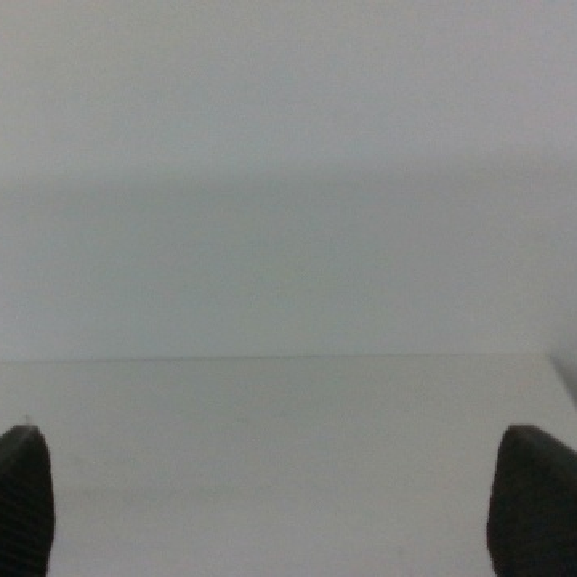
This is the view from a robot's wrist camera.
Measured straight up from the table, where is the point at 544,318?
It's 0.04 metres up.
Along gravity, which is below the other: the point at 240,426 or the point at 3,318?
The point at 240,426 is lower.
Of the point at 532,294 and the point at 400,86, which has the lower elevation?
It's the point at 532,294.
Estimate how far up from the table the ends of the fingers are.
The tips are 0.27 metres up.
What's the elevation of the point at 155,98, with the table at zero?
It's 0.24 metres up.
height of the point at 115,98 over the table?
It's 0.24 metres up.
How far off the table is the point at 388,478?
It's 0.00 metres up.
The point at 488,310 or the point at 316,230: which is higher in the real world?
It's the point at 316,230.
